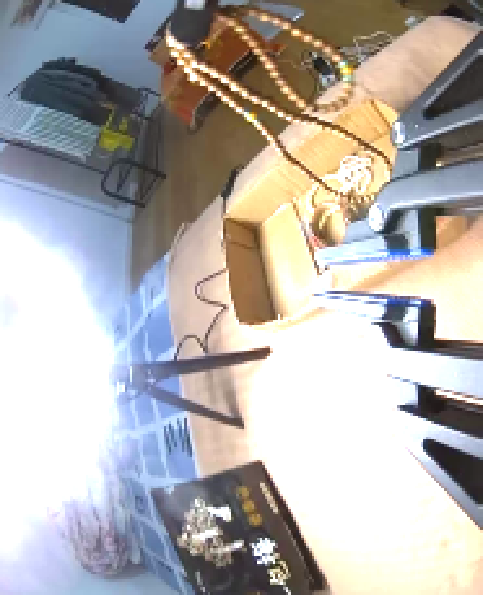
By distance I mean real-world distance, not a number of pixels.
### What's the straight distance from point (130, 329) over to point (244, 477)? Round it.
62 centimeters

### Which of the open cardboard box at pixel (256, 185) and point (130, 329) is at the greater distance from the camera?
point (130, 329)

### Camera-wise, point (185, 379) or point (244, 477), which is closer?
point (244, 477)

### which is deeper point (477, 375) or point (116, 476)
point (116, 476)

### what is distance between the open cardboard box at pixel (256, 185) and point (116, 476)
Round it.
102 centimeters

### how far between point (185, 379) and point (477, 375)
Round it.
51 centimeters

